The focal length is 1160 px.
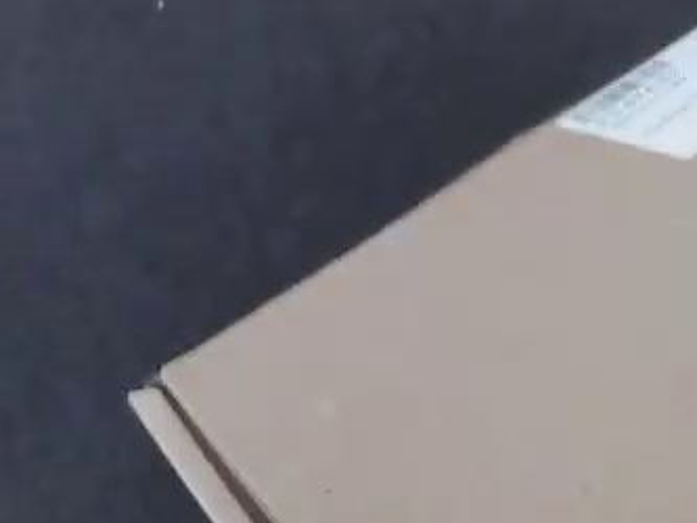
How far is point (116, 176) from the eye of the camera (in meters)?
0.30

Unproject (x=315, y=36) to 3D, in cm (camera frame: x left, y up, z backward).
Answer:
(0.9, 6.3, -32.1)

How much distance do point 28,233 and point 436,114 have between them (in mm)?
117

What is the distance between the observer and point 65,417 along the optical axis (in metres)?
0.29

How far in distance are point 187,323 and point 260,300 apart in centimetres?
2.0

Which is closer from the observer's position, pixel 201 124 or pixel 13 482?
pixel 13 482

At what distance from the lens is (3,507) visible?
28.3 centimetres

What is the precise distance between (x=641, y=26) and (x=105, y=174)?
16.6 cm

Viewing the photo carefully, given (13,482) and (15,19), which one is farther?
(15,19)

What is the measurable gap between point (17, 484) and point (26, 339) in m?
0.04

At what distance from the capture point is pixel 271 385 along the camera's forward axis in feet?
0.68

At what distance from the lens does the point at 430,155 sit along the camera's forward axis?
0.32 meters

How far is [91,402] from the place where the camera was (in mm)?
292

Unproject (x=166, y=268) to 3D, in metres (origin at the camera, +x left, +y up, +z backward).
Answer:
(0.048, -0.002, -0.302)

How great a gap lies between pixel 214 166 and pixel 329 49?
47mm

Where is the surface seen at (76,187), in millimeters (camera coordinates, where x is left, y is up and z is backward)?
(73, 20, -302)

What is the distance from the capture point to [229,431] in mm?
200

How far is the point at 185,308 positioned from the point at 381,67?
0.09 metres

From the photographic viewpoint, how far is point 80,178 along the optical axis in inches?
11.92

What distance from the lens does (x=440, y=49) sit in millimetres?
326
